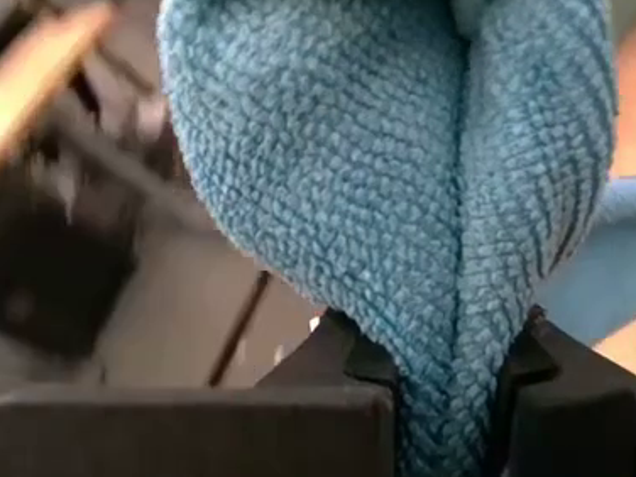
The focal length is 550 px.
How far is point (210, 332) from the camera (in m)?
1.858
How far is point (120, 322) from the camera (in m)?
2.165
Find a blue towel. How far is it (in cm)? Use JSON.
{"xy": [460, 384], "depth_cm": 7.0}
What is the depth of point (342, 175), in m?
0.078
